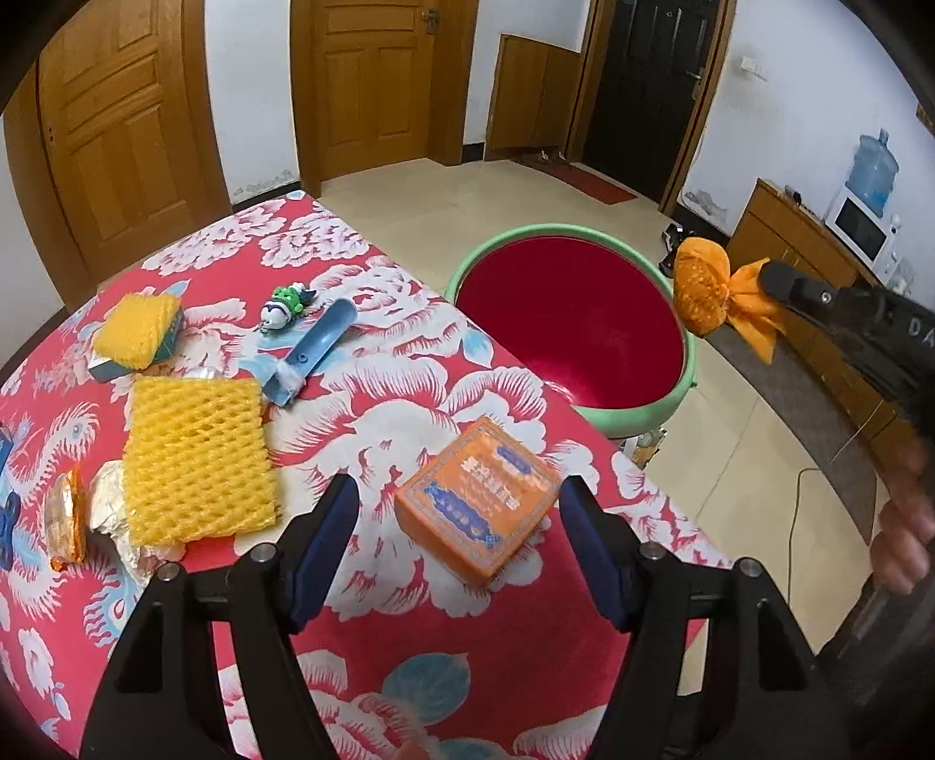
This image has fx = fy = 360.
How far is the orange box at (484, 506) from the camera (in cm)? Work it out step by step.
Real size ≈ 4.6 cm
Endpoints: (430, 462), (525, 539)
Size in pixels = √((525 - 430)² + (539 - 462)²) = 122 px
Depth = focal length · real size / size in pixels = 360 · 4.6 / 122 = 13.6 cm
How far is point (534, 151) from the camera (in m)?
2.103
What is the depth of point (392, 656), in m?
0.118
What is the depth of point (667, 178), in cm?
178.4
